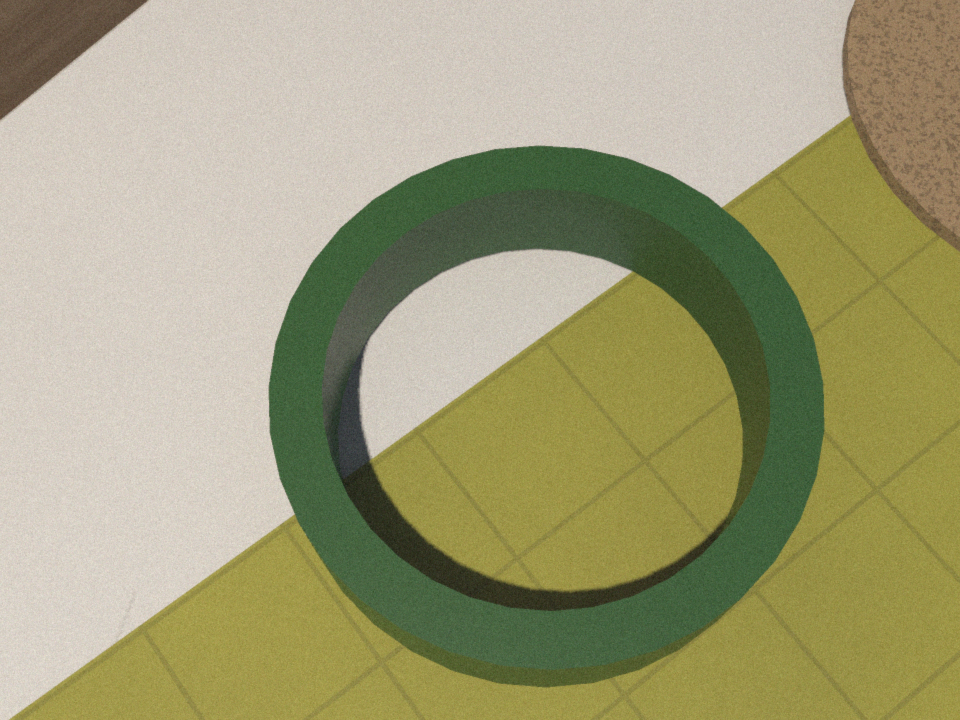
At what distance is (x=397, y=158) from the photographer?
0.826 ft

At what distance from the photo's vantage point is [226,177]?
0.821 feet

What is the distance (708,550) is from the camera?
0.196 meters

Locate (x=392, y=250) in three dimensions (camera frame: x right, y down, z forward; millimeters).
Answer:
(-16, -20, 218)

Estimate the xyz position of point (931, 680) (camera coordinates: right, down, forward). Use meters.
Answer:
(0.079, 0.056, 0.211)

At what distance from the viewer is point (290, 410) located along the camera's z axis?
0.672 feet

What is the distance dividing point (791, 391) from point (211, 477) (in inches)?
4.19

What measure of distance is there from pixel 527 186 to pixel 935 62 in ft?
0.319

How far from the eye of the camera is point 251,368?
9.25 inches

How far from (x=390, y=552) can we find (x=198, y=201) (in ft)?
0.305

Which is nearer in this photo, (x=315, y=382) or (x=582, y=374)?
(x=315, y=382)

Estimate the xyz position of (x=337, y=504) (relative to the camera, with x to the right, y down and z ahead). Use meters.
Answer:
(-0.023, 0.024, 0.199)

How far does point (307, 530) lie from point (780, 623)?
85 millimetres

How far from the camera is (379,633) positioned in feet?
0.705

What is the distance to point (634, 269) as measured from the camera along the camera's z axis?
9.42 inches

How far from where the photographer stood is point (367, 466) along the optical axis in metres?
0.226

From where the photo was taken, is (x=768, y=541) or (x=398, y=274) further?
(x=398, y=274)

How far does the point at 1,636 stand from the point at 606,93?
0.159m

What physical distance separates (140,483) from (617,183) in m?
0.104

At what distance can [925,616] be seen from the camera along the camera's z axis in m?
0.215
